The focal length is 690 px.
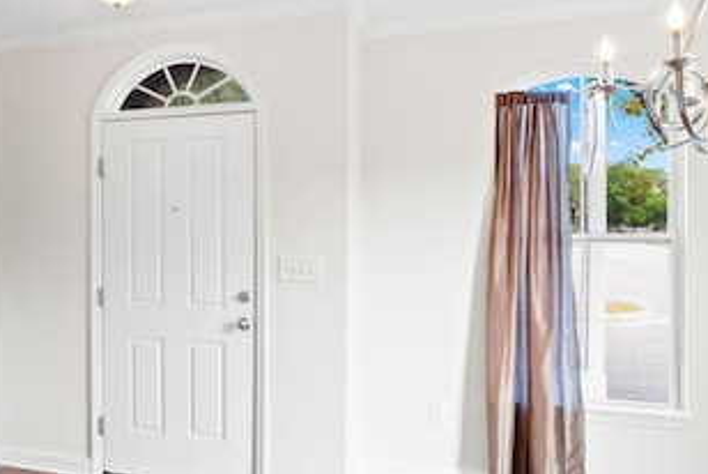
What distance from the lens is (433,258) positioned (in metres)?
3.97

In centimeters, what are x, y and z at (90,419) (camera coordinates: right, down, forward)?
(-150, 104, 377)

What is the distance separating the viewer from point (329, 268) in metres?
3.57

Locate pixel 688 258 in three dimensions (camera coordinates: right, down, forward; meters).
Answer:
(1.57, 0.10, 3.83)

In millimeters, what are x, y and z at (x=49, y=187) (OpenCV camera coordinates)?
(-1778, -288, 3787)

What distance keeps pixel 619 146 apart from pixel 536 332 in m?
1.06

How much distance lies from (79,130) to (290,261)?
144cm

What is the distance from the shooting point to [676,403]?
3.90m

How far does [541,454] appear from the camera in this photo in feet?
12.4

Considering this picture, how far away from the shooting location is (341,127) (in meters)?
3.53

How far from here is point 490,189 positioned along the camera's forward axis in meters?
3.91

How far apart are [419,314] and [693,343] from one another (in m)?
1.28

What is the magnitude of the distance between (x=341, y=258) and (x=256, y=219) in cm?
49

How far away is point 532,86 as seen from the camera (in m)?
3.93

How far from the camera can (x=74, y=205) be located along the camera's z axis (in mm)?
3764

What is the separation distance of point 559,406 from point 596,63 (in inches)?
68.6

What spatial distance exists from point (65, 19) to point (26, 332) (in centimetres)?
182

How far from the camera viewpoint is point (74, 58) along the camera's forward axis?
3738 millimetres
